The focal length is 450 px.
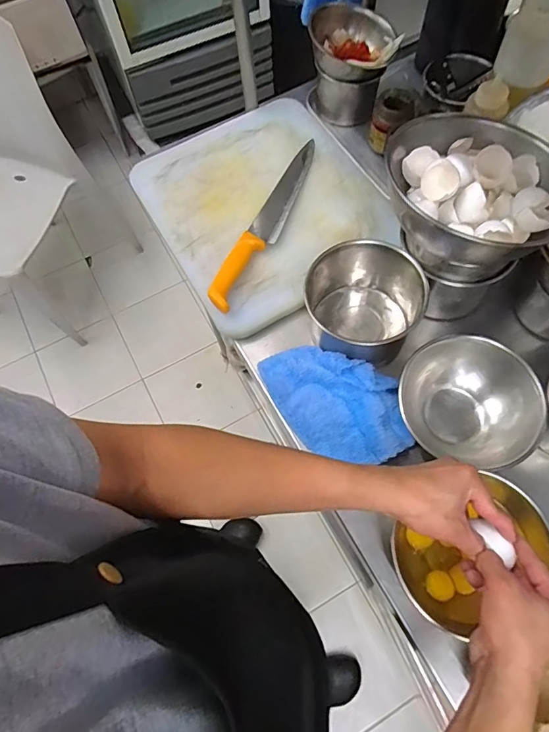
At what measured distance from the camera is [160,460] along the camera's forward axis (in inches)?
14.24

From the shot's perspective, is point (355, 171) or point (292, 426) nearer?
point (292, 426)

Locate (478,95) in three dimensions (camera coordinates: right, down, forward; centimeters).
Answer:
(27.9, -37.0, 62.1)

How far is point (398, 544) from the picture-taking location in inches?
20.74

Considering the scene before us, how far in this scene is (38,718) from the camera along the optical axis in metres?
0.171

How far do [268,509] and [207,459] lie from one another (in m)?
0.076

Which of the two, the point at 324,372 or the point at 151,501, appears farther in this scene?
the point at 324,372

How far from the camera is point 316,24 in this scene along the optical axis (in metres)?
0.746

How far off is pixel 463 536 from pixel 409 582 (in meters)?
0.144

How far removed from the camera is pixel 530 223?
520 mm

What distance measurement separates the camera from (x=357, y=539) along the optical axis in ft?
1.857

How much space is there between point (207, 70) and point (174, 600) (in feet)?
5.868

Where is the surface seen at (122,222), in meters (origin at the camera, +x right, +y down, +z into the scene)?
(-0.607, -0.572, 1.810)

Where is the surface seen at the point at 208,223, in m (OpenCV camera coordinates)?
(-0.107, -0.230, 0.731)

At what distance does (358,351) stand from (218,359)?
96.9cm

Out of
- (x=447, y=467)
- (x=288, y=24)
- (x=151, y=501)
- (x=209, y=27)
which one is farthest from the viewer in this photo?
(x=288, y=24)

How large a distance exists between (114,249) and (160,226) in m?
1.186

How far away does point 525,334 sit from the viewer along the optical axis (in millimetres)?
688

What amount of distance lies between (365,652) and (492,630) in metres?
0.997

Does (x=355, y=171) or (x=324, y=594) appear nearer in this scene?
(x=355, y=171)

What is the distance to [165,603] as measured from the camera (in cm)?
27.2

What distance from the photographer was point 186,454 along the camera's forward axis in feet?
1.203

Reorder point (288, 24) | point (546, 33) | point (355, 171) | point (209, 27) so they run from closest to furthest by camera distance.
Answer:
point (546, 33) < point (355, 171) < point (209, 27) < point (288, 24)
